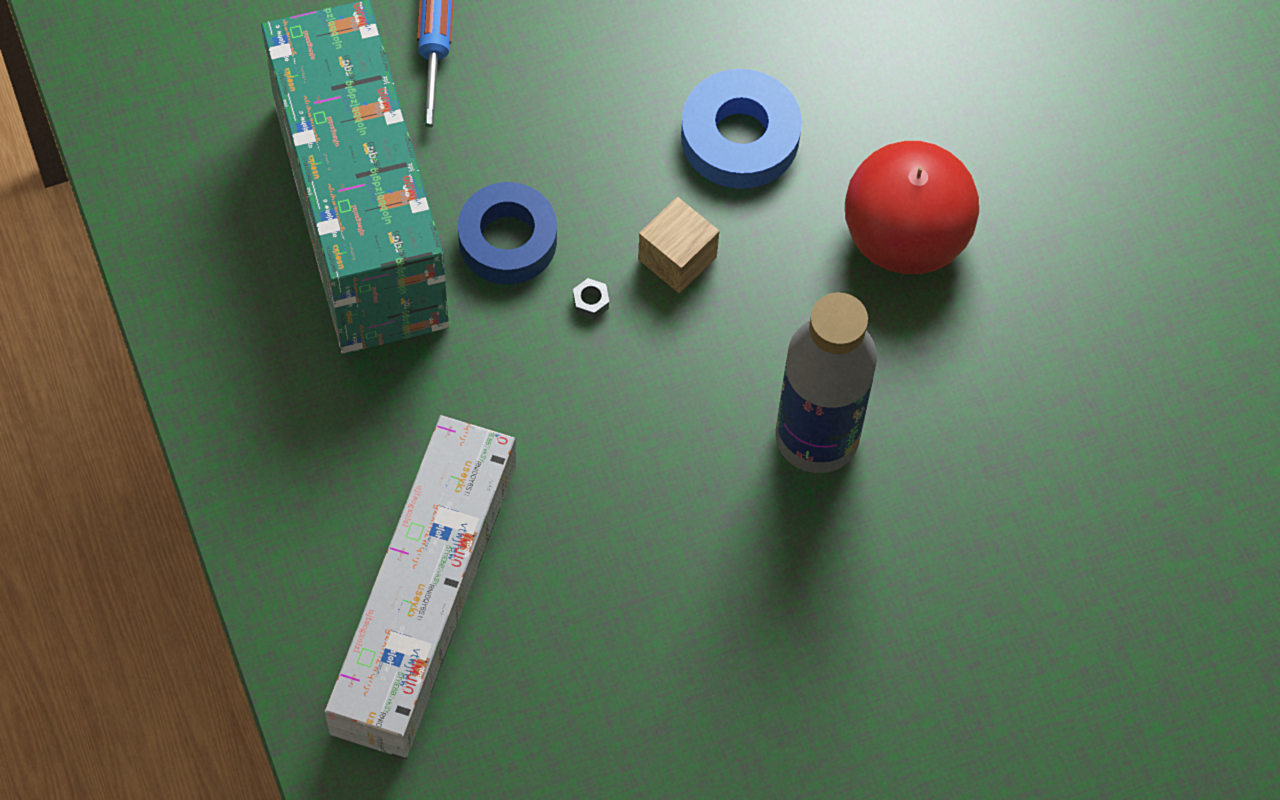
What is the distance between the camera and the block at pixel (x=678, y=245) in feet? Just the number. 5.7
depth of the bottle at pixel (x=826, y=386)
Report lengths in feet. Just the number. 5.3
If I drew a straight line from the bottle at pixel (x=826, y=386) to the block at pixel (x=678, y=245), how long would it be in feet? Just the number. 0.5
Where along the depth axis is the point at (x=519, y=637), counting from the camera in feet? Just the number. 5.4
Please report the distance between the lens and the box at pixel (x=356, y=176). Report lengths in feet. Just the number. 5.5
